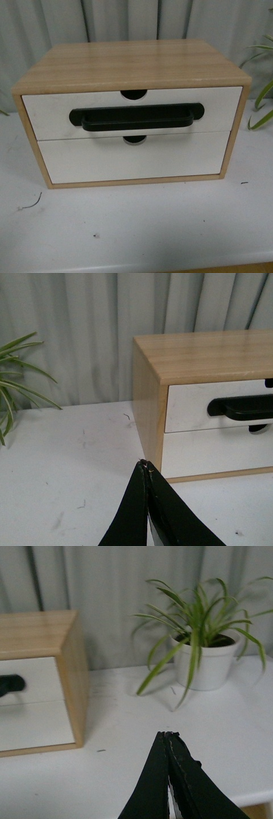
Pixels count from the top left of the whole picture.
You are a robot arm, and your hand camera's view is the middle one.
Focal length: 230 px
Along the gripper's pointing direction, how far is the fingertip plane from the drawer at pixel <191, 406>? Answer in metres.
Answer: about 0.210 m
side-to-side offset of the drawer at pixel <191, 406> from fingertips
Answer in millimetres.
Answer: right 99 mm
